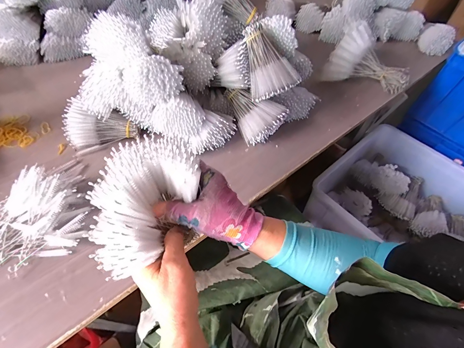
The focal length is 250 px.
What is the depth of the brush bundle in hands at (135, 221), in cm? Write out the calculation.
Edges: (175, 140), (97, 268)
Physical span ≈ 15.8 cm
Apparent span = √((175 - 97)² + (268 - 140)²) = 150 px
Distance from the camera = focal length × physical span / apparent span = 250 × 15.8 / 150 = 26.3 cm
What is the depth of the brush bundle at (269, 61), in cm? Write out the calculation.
Edges: (250, 23), (280, 93)
Physical span ≈ 15.6 cm
Apparent span = √((280 - 250)² + (93 - 23)²) = 76 px
Distance from the camera = focal length × physical span / apparent span = 250 × 15.6 / 76 = 51.3 cm
